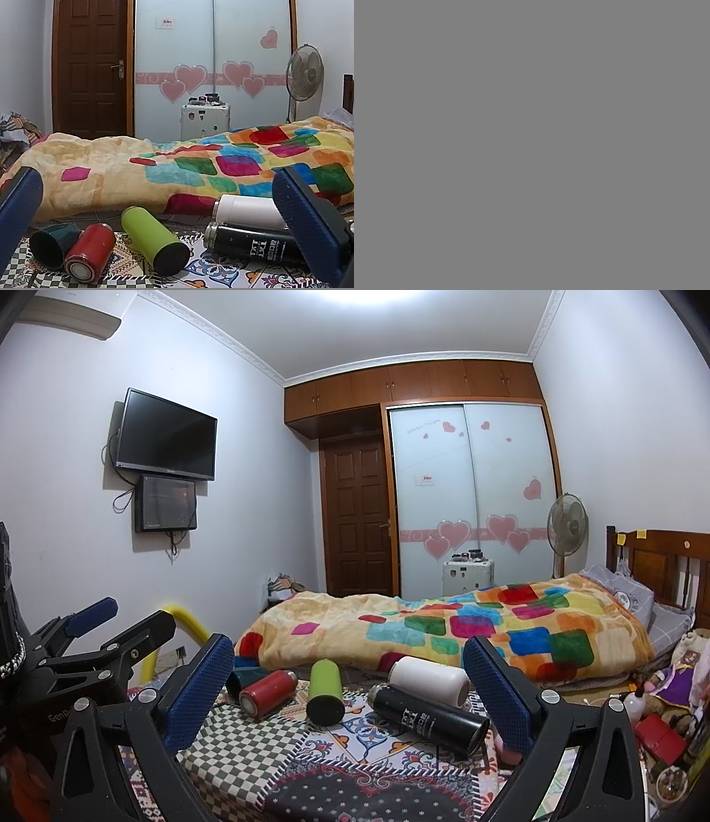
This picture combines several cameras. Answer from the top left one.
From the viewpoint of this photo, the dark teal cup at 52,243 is 42.4 cm away.
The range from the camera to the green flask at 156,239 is 43.4 cm.
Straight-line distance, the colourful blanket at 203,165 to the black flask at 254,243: 57.3 cm.
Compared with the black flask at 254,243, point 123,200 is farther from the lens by 30.7 cm.
